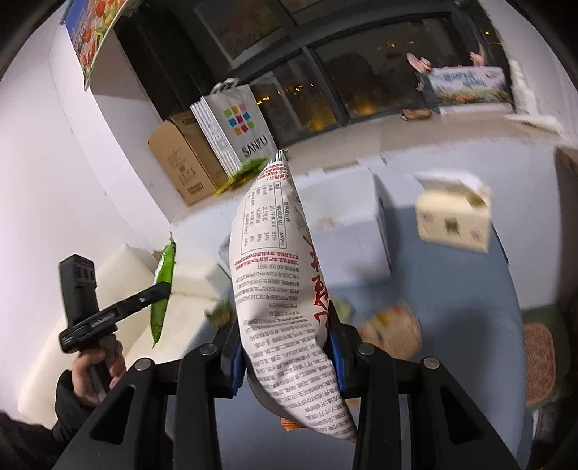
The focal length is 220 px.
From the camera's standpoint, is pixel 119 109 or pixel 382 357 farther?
pixel 119 109

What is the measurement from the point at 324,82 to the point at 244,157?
490mm

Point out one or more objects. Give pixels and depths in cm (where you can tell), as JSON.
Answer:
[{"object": "cream sofa", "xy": [119, 275], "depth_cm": 104.1}, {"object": "blue-grey table", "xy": [451, 307], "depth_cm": 22.8}, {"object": "orange snack bag", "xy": [393, 328], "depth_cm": 23.7}, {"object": "tall white snack bag", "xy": [277, 271], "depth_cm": 9.2}, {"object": "white box", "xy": [354, 235], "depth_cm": 29.2}, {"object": "woven-seat chair", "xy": [538, 354]}]

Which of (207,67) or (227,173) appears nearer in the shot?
(227,173)

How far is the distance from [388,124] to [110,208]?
1.57m

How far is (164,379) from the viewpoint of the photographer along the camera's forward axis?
2.48 inches

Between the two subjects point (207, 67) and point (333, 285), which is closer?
point (333, 285)

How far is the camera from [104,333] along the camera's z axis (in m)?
0.19

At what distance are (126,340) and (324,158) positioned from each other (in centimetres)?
136.9

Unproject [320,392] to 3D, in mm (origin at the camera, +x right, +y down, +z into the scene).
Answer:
(12, 49, 65)

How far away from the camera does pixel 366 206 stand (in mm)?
465

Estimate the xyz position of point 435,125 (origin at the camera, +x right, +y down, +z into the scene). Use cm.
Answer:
(40.4, -33.5, 42.3)

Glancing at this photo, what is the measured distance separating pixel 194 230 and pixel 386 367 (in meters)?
0.93

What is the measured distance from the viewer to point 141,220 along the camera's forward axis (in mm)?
1056

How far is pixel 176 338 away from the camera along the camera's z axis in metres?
0.88

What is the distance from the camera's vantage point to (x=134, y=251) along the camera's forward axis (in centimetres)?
115.9

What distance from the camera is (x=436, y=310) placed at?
0.784ft

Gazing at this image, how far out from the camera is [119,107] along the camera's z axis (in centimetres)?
66.0
